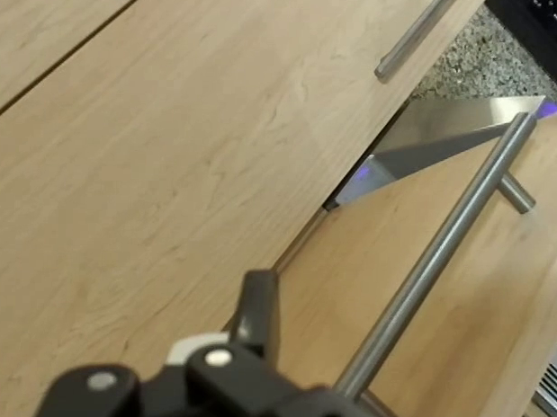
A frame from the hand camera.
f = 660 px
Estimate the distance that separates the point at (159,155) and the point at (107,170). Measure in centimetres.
4.6
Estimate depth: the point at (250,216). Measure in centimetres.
60.7
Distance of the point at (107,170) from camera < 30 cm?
No
